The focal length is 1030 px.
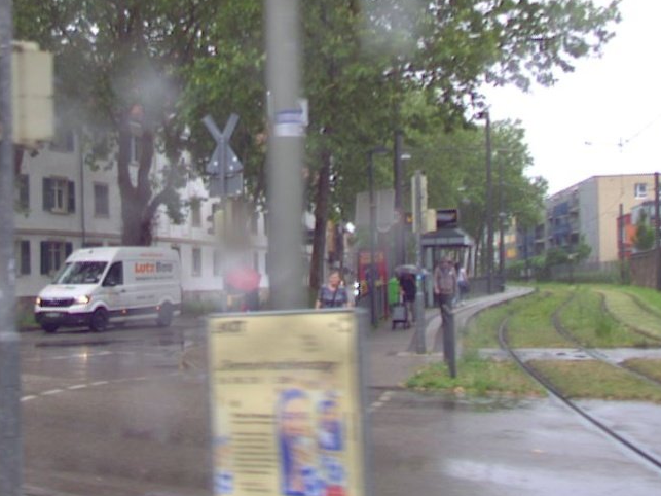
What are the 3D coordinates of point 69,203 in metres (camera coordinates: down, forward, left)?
(-2.14, 48.67, 12.72)

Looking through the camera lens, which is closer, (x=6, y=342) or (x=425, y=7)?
(x=425, y=7)

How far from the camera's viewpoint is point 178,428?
9583 millimetres

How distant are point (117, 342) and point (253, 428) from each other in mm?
21103

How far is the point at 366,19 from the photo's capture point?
13.3 ft

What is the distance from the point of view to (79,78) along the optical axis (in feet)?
115

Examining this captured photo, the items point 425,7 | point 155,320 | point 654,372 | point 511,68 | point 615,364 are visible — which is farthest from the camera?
point 155,320

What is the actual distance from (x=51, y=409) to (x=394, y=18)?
7.89m

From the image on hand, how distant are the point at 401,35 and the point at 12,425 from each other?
7.03 meters

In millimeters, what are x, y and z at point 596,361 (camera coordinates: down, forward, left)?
(1836, 17840, -4274)

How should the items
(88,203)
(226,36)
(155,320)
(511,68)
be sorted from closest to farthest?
1. (226,36)
2. (511,68)
3. (155,320)
4. (88,203)

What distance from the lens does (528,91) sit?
27473mm

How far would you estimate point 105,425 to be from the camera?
966cm

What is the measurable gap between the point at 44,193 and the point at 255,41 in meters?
44.6

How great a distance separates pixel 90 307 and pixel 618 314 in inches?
556

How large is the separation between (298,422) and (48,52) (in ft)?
16.7

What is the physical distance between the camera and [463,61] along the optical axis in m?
22.6

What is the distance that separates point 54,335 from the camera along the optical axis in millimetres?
29562

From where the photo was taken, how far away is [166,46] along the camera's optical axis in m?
4.38

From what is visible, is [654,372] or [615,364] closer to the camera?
[654,372]

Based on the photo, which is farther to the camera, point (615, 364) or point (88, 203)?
point (88, 203)

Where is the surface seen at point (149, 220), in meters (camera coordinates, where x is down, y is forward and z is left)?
(-1.02, 38.73, 6.98)

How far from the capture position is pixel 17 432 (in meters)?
9.20
